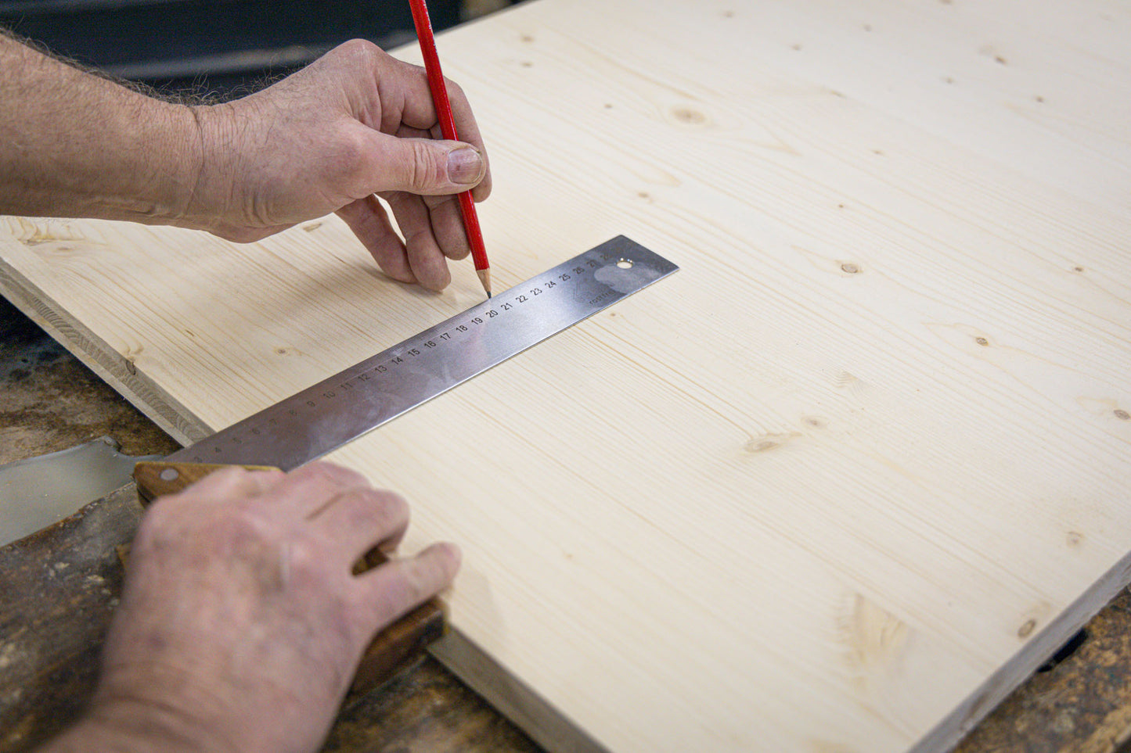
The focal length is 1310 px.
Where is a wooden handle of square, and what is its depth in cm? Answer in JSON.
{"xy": [383, 646], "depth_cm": 54.4}
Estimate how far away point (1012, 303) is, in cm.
71.2
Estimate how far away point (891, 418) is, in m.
0.642
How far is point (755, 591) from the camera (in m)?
0.563
